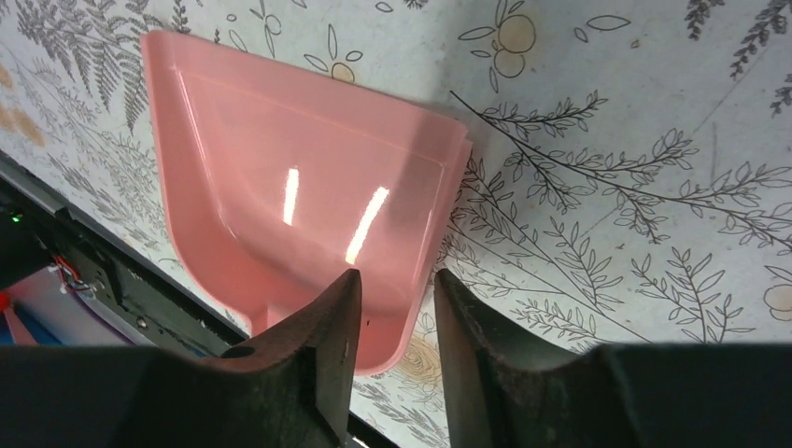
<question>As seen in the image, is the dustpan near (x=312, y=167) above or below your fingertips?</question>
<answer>Above.</answer>
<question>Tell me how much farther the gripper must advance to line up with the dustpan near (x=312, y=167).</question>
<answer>4.7 centimetres.</answer>
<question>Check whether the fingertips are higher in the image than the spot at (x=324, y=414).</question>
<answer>Yes.</answer>
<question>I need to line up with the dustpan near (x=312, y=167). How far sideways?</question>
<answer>Left 3.6 centimetres.</answer>
